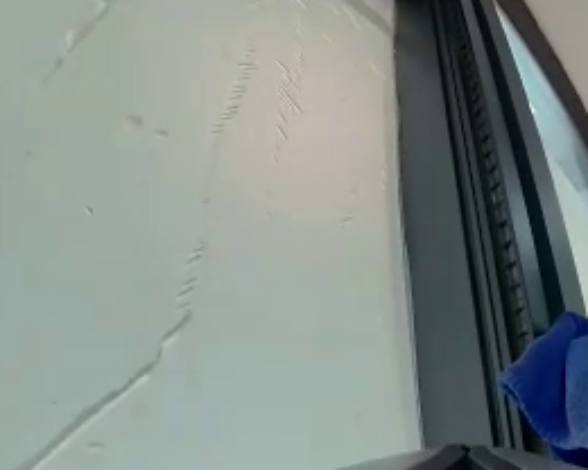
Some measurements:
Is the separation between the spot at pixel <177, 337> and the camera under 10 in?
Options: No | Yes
Yes

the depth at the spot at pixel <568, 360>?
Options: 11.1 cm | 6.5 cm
11.1 cm

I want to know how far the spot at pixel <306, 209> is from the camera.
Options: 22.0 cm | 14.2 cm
22.0 cm

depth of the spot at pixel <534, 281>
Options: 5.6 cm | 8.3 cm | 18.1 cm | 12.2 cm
18.1 cm

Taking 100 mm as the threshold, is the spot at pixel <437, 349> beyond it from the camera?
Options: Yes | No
Yes

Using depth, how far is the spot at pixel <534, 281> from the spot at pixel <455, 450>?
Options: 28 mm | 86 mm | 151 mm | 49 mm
151 mm

